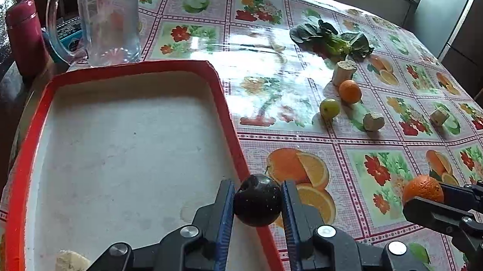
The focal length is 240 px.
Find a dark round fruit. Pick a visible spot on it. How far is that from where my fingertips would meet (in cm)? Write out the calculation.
Where the fingertips would meet: pixel (255, 187), depth ≈ 13.1 cm
Dark round fruit: pixel (258, 195), depth ≈ 11.2 cm
Forward = object depth - fingertip depth = 11.2 - 13.1 = -1.9 cm
Right of the fingertips ≈ 0.2 cm
Down from the fingertips ≈ -0.1 cm
Total distance = √(forward² + right² + down²) = √((-1.9)² + 0.2² + (-0.1)²) = 1.9 cm
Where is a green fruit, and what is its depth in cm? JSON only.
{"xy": [329, 106], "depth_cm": 27.8}
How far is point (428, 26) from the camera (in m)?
1.288
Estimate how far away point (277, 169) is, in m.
0.225
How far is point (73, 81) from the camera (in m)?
0.217
